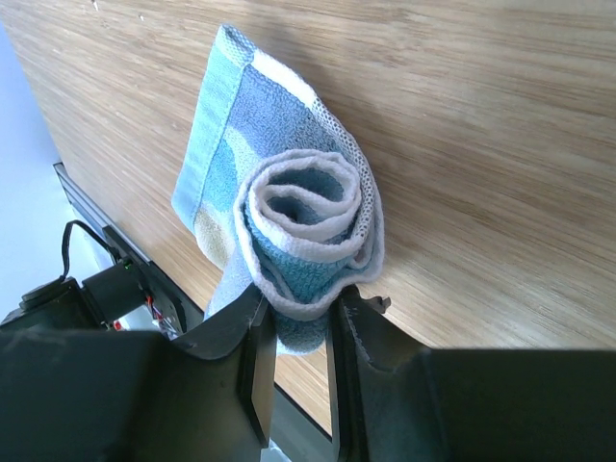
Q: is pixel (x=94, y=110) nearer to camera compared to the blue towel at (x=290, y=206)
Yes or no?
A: no
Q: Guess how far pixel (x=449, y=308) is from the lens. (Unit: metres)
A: 0.143
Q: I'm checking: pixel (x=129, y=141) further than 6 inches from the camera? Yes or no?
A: yes
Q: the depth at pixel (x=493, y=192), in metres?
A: 0.110
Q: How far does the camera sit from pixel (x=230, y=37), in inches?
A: 5.6
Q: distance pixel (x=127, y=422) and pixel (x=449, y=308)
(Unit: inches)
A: 5.2
